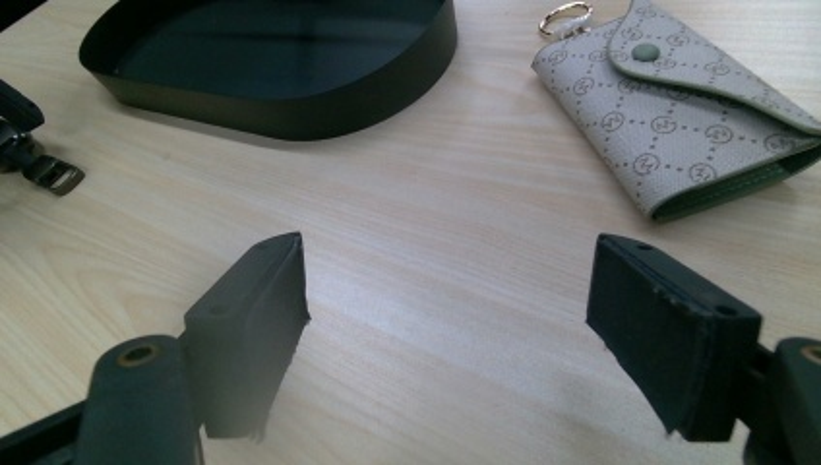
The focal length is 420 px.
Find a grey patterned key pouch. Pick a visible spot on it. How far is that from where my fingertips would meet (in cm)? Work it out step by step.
Where the fingertips would meet: at (443, 256), depth ≈ 11.2 cm
Grey patterned key pouch: at (696, 132), depth ≈ 15.3 cm
Forward = object depth − fingertip depth = 15.3 − 11.2 = 4.1 cm
Right of the fingertips ≈ 9.6 cm
Down from the fingertips ≈ -4.3 cm
Distance = √(forward² + right² + down²) = √(4.1² + 9.6² + (-4.3)²) = 11.3 cm
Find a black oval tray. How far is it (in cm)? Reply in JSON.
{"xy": [297, 70], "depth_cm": 27.4}
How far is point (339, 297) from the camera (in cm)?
17.4
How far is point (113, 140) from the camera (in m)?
0.283
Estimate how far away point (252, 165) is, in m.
0.234
